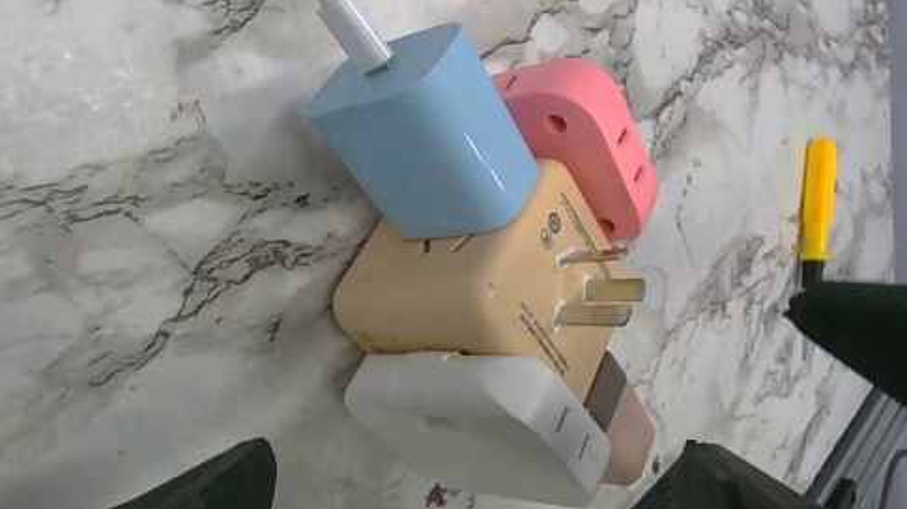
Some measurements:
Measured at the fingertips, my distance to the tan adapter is 2.3 in.
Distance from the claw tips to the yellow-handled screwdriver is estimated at 16.6 in.
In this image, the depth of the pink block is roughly 7.4 in.
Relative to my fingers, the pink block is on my right.
